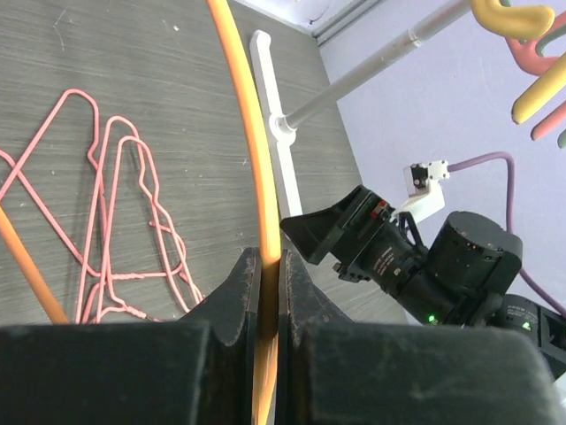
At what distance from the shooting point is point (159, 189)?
43.0cm

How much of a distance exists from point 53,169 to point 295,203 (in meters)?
0.328

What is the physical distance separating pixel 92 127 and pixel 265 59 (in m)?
0.340

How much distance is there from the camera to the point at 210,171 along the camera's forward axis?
0.497m

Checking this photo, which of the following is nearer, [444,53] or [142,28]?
[142,28]

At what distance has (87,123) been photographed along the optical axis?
1.278ft

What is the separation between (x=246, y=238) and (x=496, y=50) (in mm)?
550

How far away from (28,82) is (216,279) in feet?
0.911

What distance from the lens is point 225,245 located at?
47.4 cm

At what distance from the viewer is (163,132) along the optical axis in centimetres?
45.9

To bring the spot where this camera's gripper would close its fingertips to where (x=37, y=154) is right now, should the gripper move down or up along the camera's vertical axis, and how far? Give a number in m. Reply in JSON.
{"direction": "up", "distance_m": 0.072}

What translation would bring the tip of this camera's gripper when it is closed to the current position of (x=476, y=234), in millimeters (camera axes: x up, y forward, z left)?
(0, 180, -171)

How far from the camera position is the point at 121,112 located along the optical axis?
1.393 ft

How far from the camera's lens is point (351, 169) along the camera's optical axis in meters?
0.781

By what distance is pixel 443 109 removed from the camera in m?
0.730

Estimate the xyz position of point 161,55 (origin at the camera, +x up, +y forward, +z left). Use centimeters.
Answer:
(20.6, 49.6, 16.0)

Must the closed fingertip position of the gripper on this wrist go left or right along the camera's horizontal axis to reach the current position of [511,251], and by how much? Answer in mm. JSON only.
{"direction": "right", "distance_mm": 200}

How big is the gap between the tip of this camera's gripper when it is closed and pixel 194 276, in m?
0.298

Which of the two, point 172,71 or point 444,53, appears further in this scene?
point 444,53

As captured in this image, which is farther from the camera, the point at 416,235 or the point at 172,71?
the point at 172,71

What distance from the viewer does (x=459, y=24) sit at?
704 mm

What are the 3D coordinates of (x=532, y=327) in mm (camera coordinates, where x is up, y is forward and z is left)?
(-101, 340, -221)

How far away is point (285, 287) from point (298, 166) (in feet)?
1.815

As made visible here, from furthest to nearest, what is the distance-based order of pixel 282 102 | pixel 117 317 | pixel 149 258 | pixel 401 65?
pixel 401 65
pixel 282 102
pixel 149 258
pixel 117 317

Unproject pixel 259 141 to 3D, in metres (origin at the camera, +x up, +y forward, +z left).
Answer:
(0.022, 0.121, 0.007)

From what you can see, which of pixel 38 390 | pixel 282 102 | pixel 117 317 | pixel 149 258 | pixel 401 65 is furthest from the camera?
pixel 401 65

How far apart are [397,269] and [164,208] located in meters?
0.260
